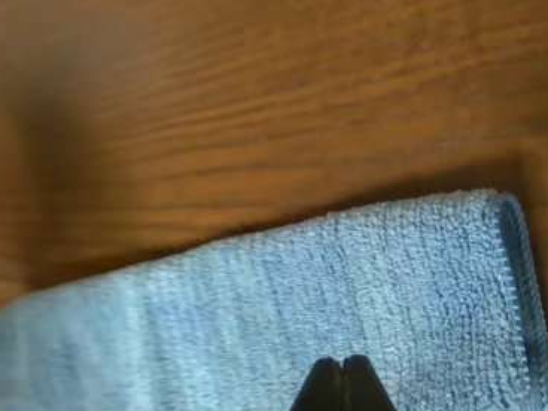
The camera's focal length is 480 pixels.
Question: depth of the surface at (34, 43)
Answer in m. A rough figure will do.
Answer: Its depth is about 0.33 m.

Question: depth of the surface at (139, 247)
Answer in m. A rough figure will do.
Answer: Its depth is about 0.27 m.

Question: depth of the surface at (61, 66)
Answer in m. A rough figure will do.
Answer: Its depth is about 0.31 m.

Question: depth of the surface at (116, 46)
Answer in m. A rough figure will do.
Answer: Its depth is about 0.28 m.

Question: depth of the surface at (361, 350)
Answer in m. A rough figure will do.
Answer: Its depth is about 0.17 m.

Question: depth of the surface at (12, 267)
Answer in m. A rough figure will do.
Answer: Its depth is about 0.34 m.

